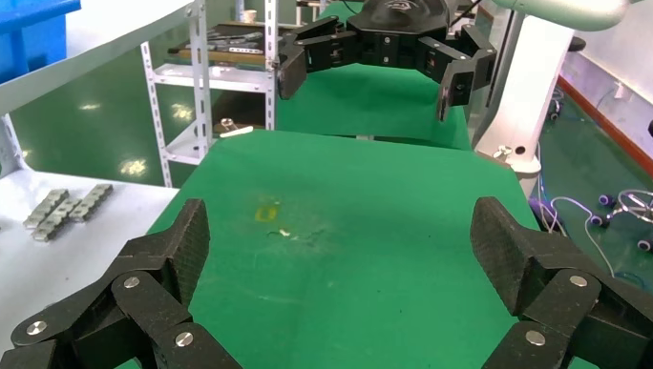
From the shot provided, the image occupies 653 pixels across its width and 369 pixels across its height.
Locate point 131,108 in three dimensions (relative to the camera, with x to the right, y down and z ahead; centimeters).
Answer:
(-142.1, -55.6, 295.4)

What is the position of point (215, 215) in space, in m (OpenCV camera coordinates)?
(-0.175, 0.048, 0.646)

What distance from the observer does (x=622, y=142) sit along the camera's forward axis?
3.167 meters

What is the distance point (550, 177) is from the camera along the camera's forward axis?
2.726 metres

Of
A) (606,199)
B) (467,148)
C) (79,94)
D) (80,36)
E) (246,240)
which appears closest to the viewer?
(80,36)

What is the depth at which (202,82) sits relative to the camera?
0.753m

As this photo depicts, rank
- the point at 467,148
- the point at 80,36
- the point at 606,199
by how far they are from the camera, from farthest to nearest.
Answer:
the point at 606,199 → the point at 467,148 → the point at 80,36

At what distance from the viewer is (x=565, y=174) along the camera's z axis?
9.138 ft

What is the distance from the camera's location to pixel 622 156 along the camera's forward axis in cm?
305.6

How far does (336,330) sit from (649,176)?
319.2 centimetres

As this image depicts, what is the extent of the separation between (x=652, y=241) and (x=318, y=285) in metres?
2.364

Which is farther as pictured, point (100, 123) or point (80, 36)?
point (100, 123)

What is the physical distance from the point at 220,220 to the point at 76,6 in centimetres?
34.7

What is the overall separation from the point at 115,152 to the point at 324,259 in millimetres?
2286

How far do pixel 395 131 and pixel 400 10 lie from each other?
1.140m

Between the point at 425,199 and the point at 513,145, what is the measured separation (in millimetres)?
1403

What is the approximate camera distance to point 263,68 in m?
1.611

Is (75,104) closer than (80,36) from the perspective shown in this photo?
No

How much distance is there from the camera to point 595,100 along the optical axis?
359.5 cm

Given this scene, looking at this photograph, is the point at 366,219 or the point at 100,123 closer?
the point at 366,219

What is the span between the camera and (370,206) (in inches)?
27.65

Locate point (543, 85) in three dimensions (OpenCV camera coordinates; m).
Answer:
(0.910, -0.418, 1.772)

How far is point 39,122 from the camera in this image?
2693 millimetres
